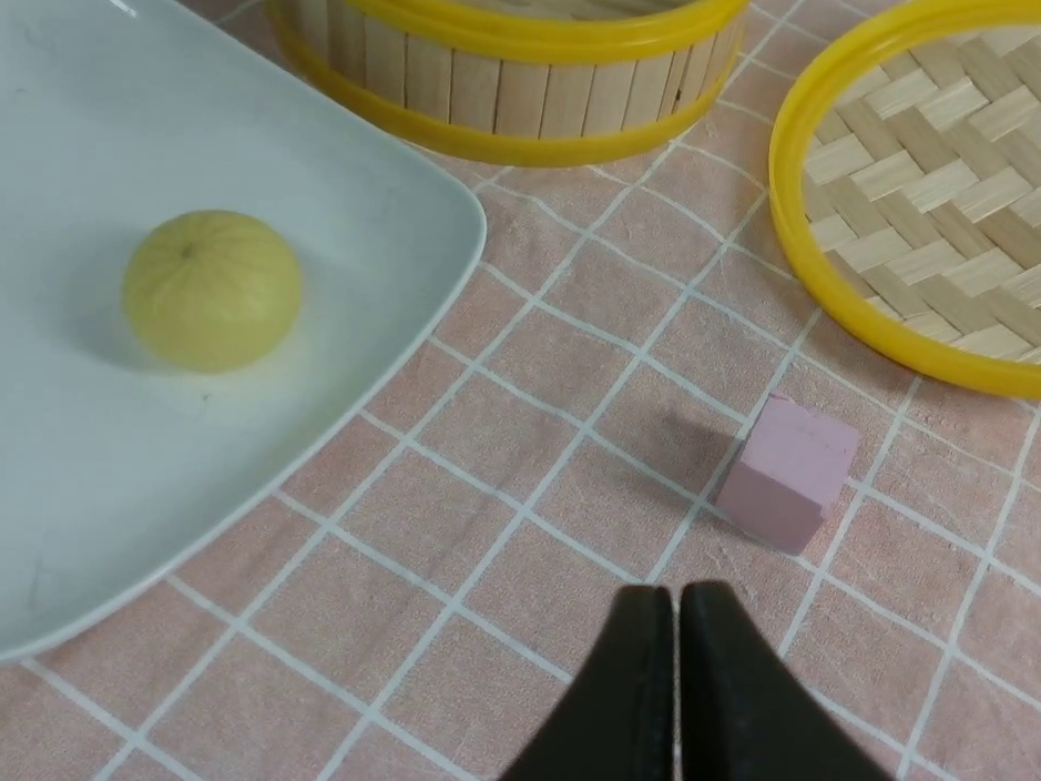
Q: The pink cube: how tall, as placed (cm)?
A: It stands 3.4 cm high.
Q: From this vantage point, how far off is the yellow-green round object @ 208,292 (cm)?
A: 31.2 cm.
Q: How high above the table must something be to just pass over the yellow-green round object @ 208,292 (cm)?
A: It reaches 4.6 cm.
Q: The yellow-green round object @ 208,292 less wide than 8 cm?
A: yes
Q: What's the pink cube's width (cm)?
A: Approximately 3.4 cm.
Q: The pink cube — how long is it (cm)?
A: Roughly 4.8 cm.
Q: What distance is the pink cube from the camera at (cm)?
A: 32.6 cm or so.
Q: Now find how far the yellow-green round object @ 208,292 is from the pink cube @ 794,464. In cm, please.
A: Roughly 19.2 cm.
